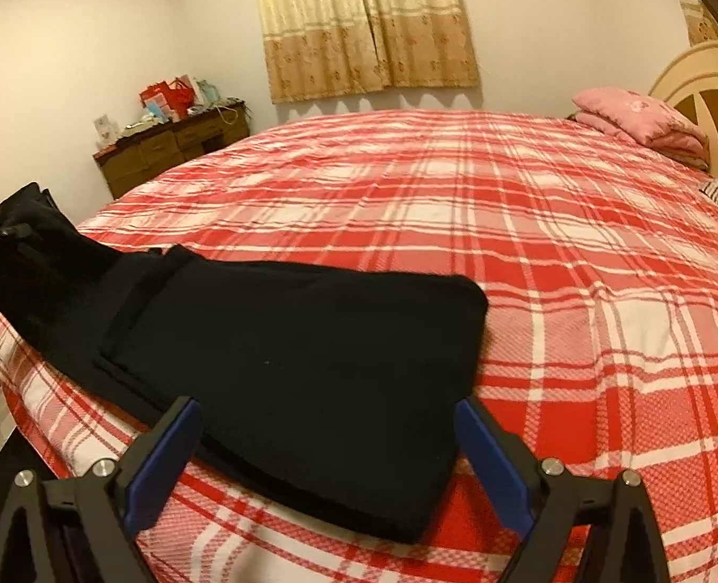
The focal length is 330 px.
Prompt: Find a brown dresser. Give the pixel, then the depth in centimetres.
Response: <172, 149>, 174.6 centimetres

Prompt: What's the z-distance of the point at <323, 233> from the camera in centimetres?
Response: About 31.3 centimetres

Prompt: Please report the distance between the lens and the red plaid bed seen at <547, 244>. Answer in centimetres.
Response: About 24.9 centimetres

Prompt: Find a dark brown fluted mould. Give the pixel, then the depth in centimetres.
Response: This image doesn't seem to have a dark brown fluted mould in it.

